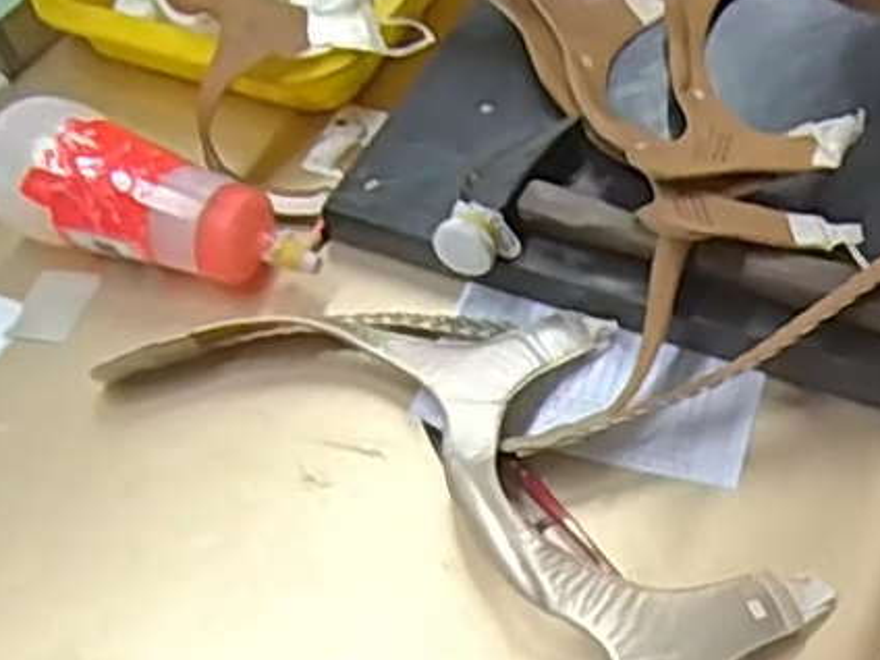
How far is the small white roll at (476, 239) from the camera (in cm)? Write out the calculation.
Opposite edges: (431, 241), (520, 241)
Physical size ≈ 3.9 cm
Apparent size = 520 - 431 = 89 px
Focal length ≈ 1230 px
Distance = focal length × physical size / apparent size = 1230 × 3.9 / 89 = 53.9 cm
